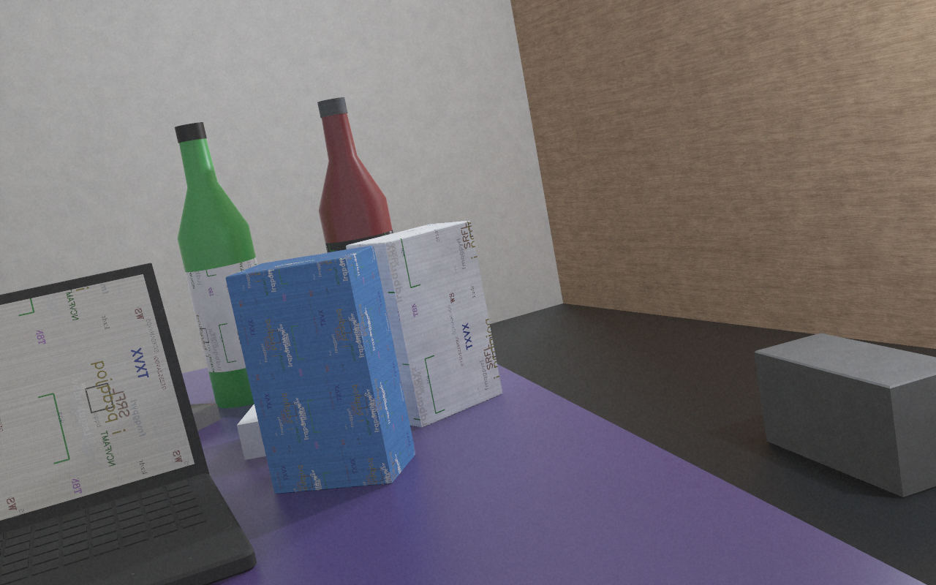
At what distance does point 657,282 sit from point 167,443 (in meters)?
3.865

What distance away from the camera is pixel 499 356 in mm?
4287

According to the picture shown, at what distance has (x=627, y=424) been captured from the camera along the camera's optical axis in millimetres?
3029

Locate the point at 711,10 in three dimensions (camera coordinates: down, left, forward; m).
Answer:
(-1.095, -0.945, 3.753)

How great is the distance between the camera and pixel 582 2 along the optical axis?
4.471m

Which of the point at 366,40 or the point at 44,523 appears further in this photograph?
the point at 366,40

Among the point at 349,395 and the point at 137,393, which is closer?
the point at 349,395

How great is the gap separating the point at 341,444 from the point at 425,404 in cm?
13.6

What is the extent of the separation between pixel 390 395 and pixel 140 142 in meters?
3.845

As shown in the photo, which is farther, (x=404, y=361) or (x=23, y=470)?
(x=404, y=361)

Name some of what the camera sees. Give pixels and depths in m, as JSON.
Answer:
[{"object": "box", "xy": [322, 371], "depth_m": 0.693}]

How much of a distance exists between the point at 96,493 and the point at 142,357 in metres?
0.112

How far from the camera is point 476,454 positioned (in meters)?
0.728

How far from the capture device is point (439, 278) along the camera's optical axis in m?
0.835

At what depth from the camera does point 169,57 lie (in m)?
4.266

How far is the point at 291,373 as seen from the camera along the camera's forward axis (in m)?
0.700

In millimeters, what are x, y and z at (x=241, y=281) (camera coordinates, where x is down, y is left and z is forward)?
(-8, 163, 695)

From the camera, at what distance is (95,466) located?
0.748 metres
